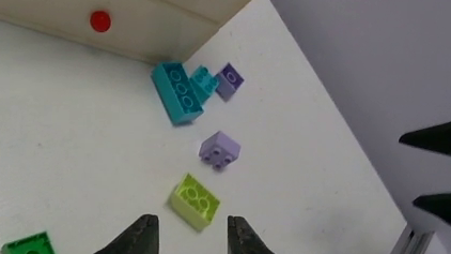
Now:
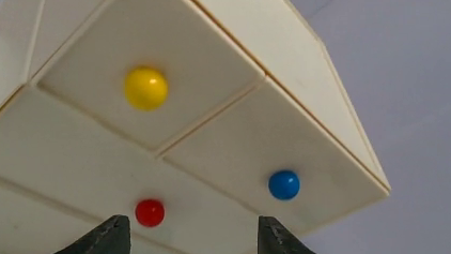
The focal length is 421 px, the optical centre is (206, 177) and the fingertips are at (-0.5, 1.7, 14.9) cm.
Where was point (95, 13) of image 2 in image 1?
out of view
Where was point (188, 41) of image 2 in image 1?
out of view
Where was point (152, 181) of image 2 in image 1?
out of view
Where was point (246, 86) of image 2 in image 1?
out of view
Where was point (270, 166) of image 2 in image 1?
out of view
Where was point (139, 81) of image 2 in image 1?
out of view
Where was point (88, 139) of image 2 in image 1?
out of view
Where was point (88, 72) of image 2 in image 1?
out of view
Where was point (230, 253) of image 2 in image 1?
[225, 5]
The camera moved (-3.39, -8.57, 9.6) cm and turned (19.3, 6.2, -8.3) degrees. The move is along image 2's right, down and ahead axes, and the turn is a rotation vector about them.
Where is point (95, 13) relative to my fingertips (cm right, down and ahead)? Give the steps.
In image 1: out of view, so can't triangulate
Depth by eye: about 16.3 cm
Right of the camera = (x - centre x) * depth / focal length = (95 - 206) * 16.3 / 421 = -4.3 cm
Down from the camera = (y - centre y) * depth / focal length = (13 - 177) * 16.3 / 421 = -6.3 cm
From the fingertips = (right, down, depth) - fingertips = (-4.3, -6.3, 16.3) - (-0.5, 1.7, 14.9) = (-3.8, -8.0, 1.4) cm
Between the fingers? no
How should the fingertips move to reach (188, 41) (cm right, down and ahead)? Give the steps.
In image 1: out of view, so can't triangulate
Depth by eye: about 17.6 cm
Right of the camera = (x - centre x) * depth / focal length = (188 - 206) * 17.6 / 421 = -0.8 cm
Down from the camera = (y - centre y) * depth / focal length = (41 - 177) * 17.6 / 421 = -5.7 cm
From the fingertips = (right, down, depth) - fingertips = (-0.8, -5.7, 17.6) - (-0.5, 1.7, 14.9) = (-0.3, -7.4, 2.7) cm
Between the fingers? no
